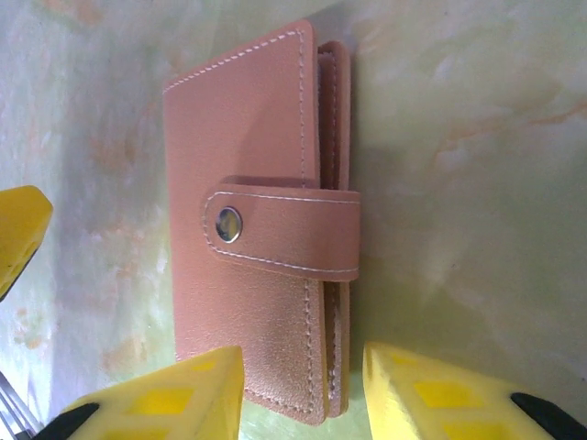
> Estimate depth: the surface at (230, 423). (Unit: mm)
79
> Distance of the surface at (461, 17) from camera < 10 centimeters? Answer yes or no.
yes
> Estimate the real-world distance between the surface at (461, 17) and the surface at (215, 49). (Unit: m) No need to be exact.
0.09
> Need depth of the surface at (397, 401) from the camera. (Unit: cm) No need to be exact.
6
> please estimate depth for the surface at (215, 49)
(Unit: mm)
137
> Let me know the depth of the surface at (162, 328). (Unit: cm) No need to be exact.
18
